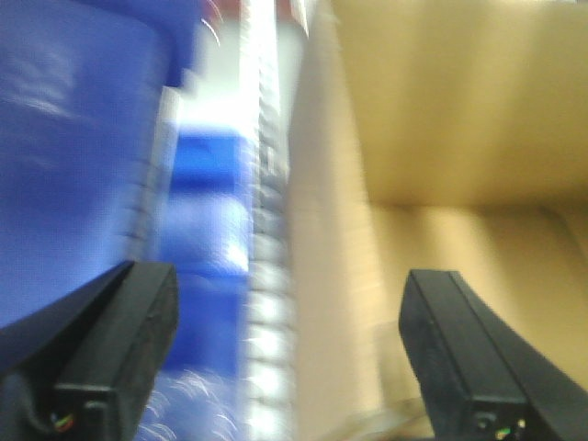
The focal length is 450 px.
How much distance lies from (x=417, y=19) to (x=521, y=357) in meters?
0.28

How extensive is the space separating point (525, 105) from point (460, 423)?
366mm

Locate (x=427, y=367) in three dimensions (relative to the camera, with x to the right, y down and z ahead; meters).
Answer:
(0.031, 0.036, 0.099)

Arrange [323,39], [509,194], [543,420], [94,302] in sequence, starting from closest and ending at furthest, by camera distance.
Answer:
[543,420], [94,302], [323,39], [509,194]

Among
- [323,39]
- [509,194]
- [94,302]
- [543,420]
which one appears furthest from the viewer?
[509,194]

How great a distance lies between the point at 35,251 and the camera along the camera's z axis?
312 mm

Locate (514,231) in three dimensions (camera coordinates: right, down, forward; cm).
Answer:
(24.7, 3.4, 48.6)

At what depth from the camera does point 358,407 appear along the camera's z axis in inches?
6.64

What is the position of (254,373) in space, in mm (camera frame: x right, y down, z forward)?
(-23, 148, 388)

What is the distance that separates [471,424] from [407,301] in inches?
1.62

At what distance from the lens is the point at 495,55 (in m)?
0.34

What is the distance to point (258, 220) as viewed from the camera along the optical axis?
479 millimetres

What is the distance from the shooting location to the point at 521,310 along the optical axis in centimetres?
42.8

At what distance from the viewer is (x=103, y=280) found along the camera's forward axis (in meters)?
0.10

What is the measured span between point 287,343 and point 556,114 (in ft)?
0.99

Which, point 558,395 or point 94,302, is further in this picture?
point 94,302

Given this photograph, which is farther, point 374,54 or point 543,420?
point 374,54

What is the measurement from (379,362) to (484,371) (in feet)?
0.30

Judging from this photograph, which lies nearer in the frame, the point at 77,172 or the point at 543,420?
the point at 543,420

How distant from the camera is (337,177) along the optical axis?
0.759ft

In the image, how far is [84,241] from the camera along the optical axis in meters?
0.32

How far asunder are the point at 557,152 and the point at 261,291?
1.003ft

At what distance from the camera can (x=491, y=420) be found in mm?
76
